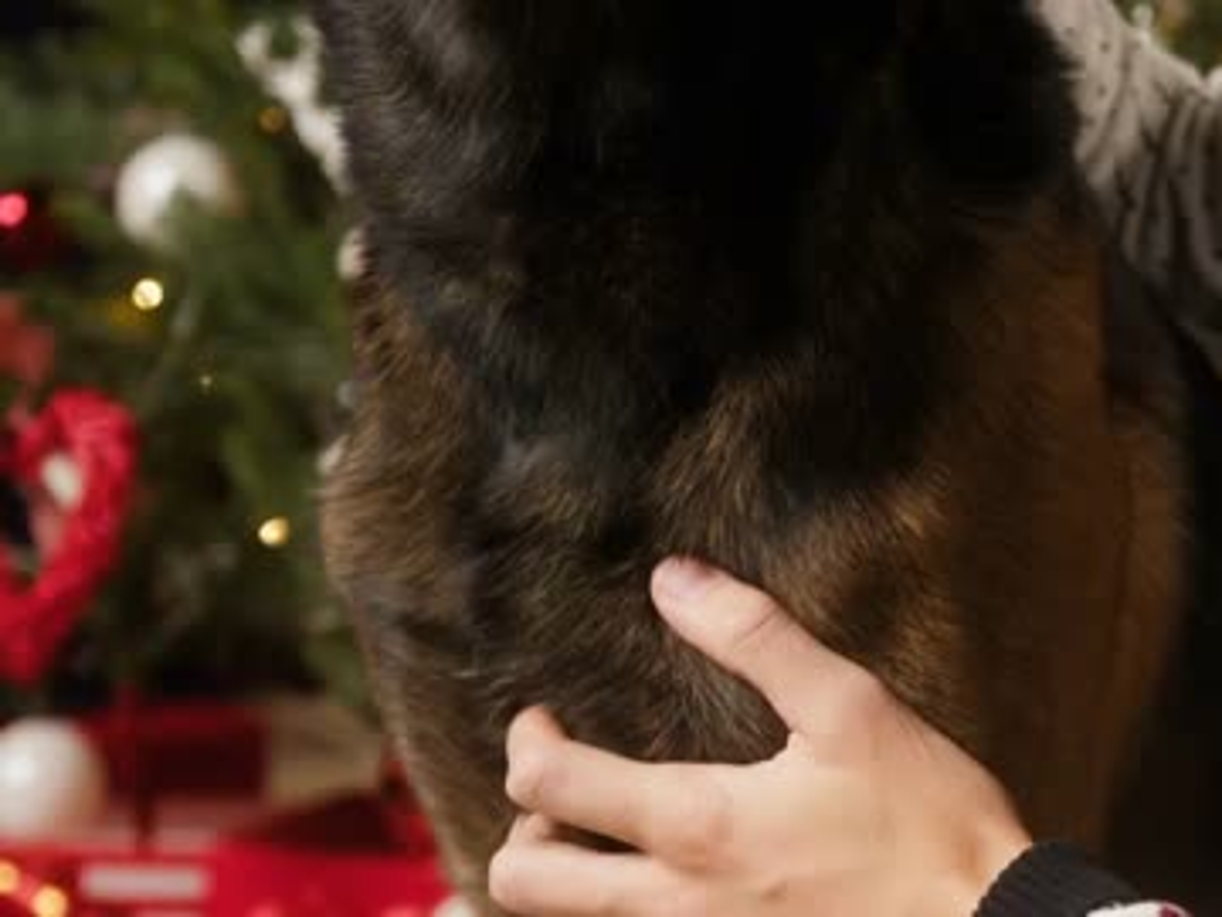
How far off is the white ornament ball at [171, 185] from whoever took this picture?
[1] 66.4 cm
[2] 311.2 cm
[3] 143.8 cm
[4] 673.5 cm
3
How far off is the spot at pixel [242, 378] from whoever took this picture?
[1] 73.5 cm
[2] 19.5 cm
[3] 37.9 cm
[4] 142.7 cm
4
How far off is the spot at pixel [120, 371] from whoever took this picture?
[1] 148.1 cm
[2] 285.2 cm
1
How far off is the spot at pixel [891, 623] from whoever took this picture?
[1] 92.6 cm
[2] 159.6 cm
1
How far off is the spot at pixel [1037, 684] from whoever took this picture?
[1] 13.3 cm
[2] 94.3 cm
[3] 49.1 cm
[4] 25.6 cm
2
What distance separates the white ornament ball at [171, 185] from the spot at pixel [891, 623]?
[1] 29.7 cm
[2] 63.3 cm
2
